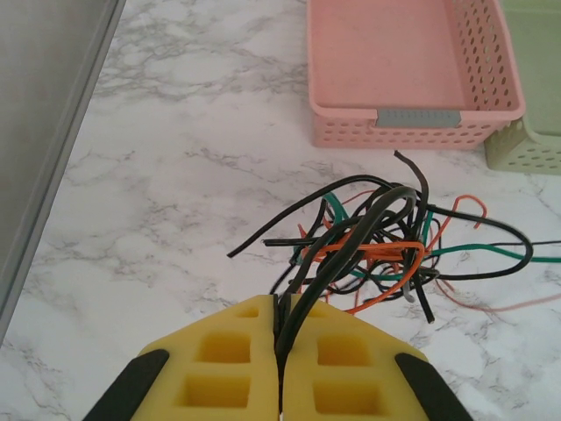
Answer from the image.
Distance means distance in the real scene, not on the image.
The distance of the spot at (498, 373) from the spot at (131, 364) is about 0.370 m.
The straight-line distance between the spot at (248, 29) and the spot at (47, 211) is 0.354 m.
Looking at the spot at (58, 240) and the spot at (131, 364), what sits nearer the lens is the spot at (131, 364).
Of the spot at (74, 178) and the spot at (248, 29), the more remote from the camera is the spot at (248, 29).
